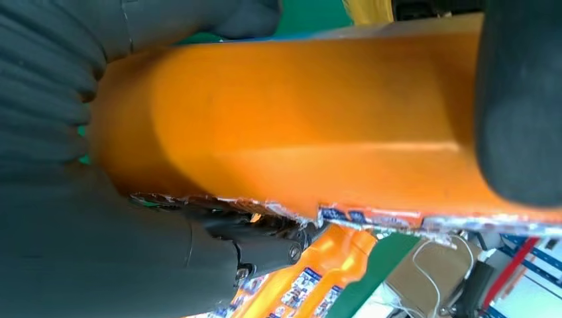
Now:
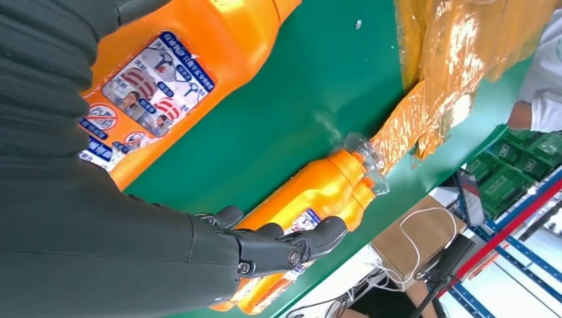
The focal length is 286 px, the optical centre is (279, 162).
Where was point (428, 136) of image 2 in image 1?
hidden
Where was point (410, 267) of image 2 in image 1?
[432, 305]
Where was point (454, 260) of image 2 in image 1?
[478, 291]
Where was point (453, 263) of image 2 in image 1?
[477, 294]
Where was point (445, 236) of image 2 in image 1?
[463, 265]
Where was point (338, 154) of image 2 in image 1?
hidden
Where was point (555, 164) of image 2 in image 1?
out of view
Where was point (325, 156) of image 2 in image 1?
hidden
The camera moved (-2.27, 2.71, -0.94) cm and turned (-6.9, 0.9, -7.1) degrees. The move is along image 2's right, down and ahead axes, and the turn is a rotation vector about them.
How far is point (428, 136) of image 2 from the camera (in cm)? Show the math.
Match in image 1: hidden, so can't triangulate
Depth by eye: about 51.5 cm
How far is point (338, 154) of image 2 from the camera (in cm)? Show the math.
Match in image 1: hidden, so can't triangulate
Depth by eye: about 37.4 cm
